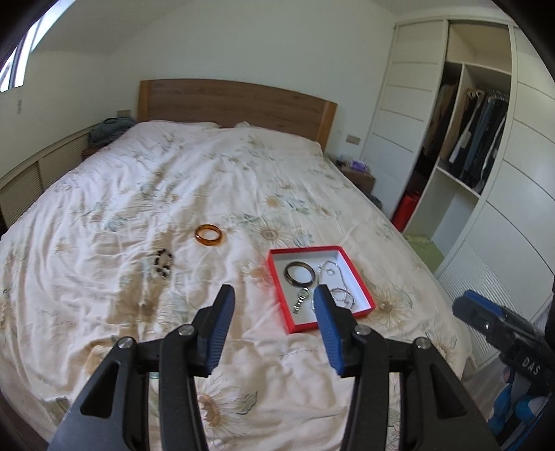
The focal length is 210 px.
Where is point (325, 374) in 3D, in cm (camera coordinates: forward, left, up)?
(30.8, -8.9, -24.8)

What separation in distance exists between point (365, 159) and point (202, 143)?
171.6 centimetres

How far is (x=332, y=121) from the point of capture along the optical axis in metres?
1.877

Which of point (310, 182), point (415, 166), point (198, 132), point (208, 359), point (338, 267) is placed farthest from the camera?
point (415, 166)

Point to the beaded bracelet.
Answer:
(162, 263)

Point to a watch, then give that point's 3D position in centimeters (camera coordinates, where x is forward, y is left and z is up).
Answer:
(301, 299), at (45.3, -5.8, -14.5)

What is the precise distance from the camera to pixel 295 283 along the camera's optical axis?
481 millimetres

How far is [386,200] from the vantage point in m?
1.770

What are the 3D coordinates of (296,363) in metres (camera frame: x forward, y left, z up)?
(0.327, -0.039, -0.231)

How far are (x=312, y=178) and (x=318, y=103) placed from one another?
44.24 inches

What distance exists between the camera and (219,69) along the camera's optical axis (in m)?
1.422

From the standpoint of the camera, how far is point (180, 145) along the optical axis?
1.136 meters

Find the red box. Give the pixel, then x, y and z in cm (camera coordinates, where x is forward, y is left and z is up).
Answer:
(360, 284), at (47.9, -20.9, -12.4)

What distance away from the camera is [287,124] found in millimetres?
1791

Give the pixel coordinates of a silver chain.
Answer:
(341,276)

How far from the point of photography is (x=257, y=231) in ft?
2.012

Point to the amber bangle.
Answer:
(208, 235)

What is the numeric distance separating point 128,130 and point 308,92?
63.34 inches

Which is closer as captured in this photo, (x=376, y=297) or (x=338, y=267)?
(x=376, y=297)

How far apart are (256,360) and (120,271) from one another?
33.5 centimetres

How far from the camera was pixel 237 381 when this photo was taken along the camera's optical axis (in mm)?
264

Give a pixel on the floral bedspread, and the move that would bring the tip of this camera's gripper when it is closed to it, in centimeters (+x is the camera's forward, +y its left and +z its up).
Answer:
[242,180], offset (74.5, 13.4, 25.8)

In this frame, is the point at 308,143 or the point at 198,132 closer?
the point at 198,132
